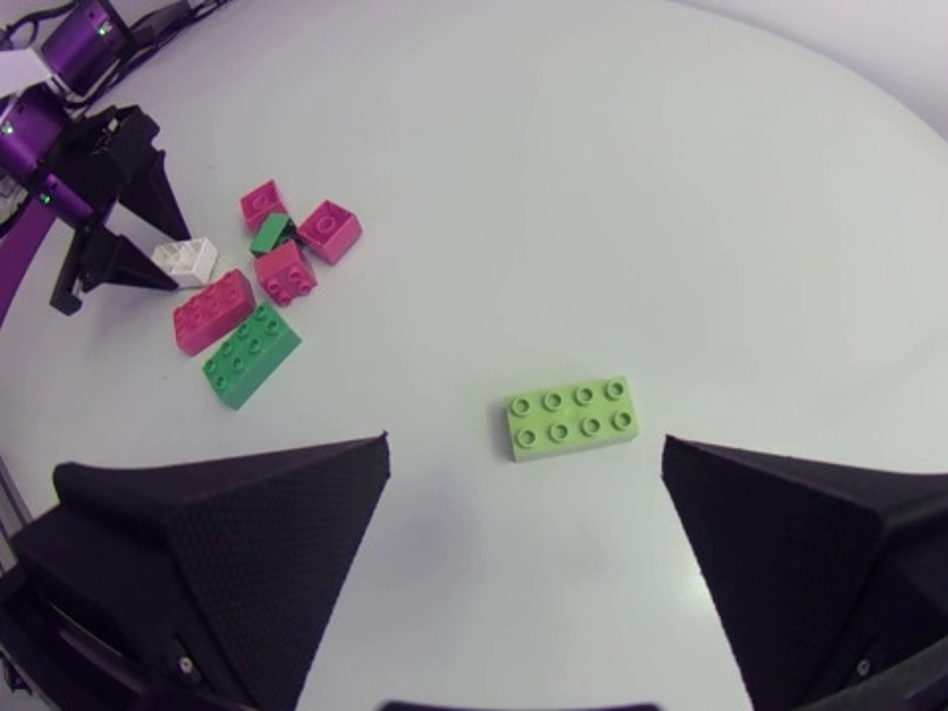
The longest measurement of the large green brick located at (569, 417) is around 2.4 inches.
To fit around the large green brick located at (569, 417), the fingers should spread 1.3 inches.
